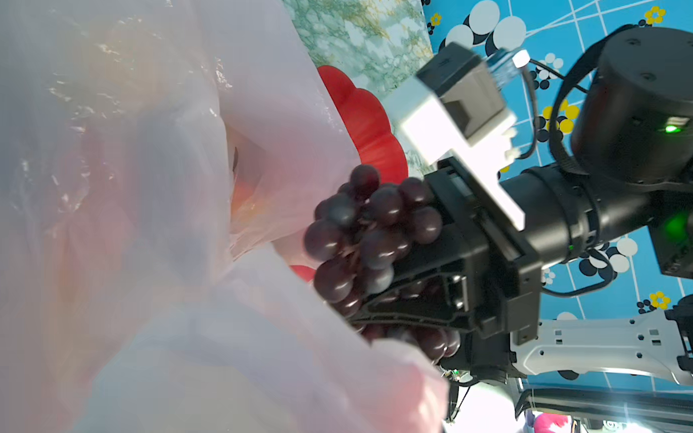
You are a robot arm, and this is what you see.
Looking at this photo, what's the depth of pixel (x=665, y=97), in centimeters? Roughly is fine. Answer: Roughly 12 cm.
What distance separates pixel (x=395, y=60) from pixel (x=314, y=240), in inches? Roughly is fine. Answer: My estimate is 23 in.
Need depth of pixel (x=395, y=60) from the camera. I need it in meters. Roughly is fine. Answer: 0.67 m, roughly.
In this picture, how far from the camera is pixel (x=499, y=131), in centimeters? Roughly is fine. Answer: Around 15 cm.
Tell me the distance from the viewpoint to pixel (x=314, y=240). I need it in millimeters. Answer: About 183 mm from the camera.
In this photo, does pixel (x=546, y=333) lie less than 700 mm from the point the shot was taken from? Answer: yes
